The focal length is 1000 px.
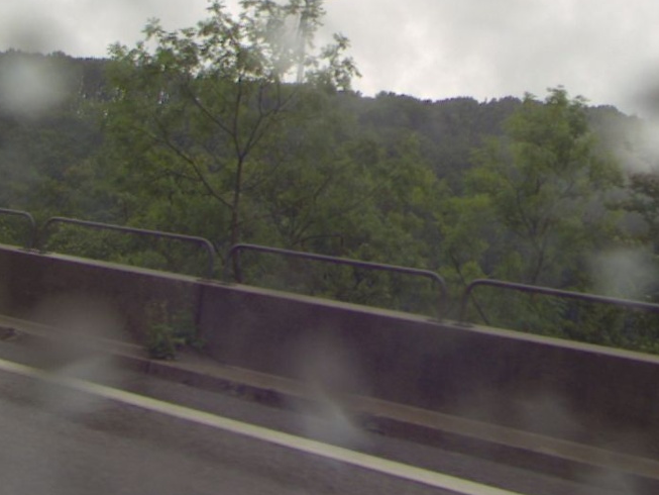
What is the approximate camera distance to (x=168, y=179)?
20815mm

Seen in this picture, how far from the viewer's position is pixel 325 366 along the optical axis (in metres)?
8.81

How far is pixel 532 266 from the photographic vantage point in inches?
716

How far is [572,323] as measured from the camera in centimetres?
1399

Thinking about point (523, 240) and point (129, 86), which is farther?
point (523, 240)

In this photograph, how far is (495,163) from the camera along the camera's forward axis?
721 inches

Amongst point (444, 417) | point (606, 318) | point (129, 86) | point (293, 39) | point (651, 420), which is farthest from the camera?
point (293, 39)

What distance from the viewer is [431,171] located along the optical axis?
18567 millimetres

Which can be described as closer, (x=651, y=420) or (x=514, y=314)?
(x=651, y=420)

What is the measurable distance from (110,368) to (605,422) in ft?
14.2

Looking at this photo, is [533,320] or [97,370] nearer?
[97,370]

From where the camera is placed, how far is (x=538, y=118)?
17.8m

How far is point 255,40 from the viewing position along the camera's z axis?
16.4 m

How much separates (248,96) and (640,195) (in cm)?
678

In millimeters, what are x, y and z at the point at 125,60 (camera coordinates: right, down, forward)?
(-3287, -2924, 16108)

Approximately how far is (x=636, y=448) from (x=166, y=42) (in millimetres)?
10927

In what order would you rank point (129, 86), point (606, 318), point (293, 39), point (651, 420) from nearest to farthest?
1. point (651, 420)
2. point (606, 318)
3. point (129, 86)
4. point (293, 39)

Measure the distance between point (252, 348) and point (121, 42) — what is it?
30.1 feet

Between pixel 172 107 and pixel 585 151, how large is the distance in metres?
7.42

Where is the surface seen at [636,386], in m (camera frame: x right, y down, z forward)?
(2.29, 1.00, 7.44)

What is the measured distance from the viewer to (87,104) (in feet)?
54.6

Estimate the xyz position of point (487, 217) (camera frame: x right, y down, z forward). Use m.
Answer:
(2.97, -0.54, 18.55)

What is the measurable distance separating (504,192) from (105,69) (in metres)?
6.92
